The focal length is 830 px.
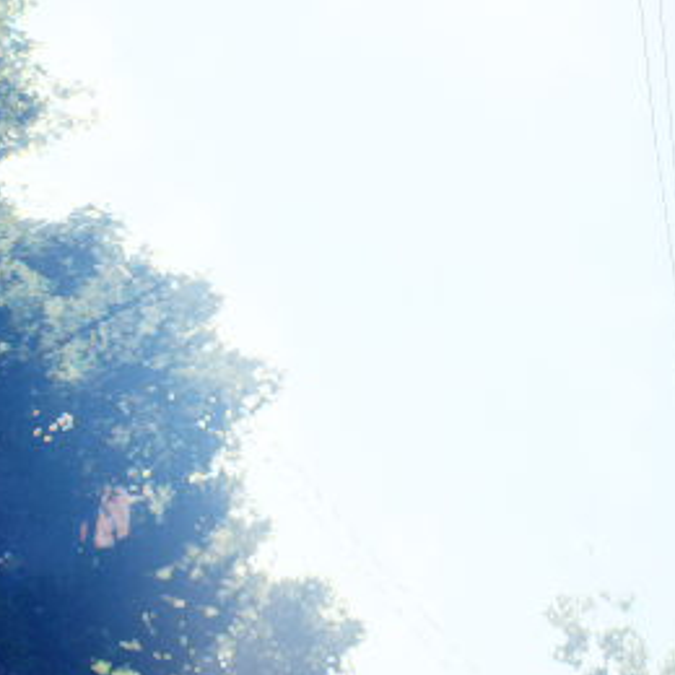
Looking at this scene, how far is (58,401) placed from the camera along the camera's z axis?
36.5 metres

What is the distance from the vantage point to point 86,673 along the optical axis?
38.6 m

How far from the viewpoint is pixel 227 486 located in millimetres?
37633

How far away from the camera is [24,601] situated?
34271mm

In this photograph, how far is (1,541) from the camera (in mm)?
44453

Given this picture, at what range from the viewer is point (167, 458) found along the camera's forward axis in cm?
4152

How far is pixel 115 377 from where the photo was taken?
34987mm

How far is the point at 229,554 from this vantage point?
4509 cm

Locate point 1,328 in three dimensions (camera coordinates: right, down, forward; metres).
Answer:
(-12.58, -0.84, 37.20)

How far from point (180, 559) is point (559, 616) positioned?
15.7 m

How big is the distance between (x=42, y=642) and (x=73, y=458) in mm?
6355

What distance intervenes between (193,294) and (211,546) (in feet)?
36.8

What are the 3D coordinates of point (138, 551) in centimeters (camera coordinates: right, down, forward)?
(-697, 786, 3640)

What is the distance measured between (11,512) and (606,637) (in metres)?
27.2

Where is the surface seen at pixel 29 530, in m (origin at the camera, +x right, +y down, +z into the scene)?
(-12.98, 8.18, 43.58)

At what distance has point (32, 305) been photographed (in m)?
37.3
